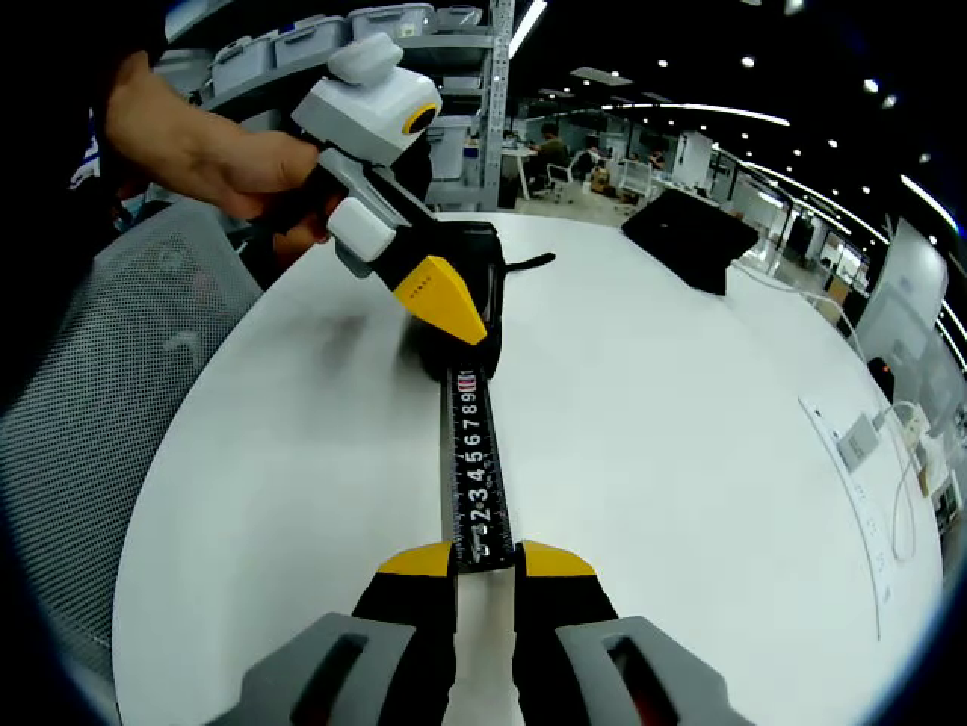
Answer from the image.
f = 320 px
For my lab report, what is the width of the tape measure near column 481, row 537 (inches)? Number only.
0.9

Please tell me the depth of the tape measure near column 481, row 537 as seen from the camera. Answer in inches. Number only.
4.5

